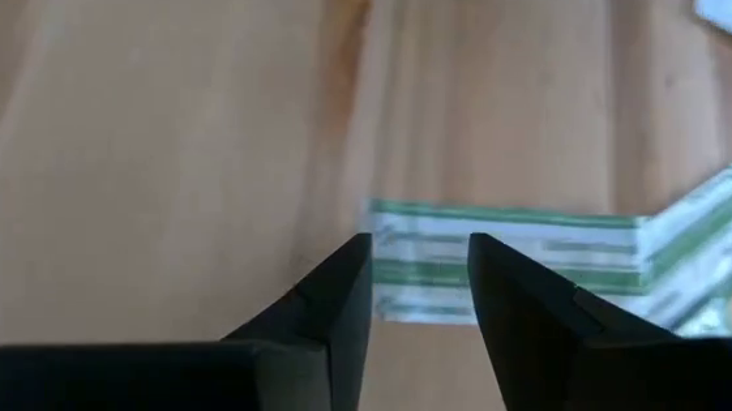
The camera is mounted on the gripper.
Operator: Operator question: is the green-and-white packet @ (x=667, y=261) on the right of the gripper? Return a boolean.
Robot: True
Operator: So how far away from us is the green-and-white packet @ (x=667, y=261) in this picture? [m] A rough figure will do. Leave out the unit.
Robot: 0.13
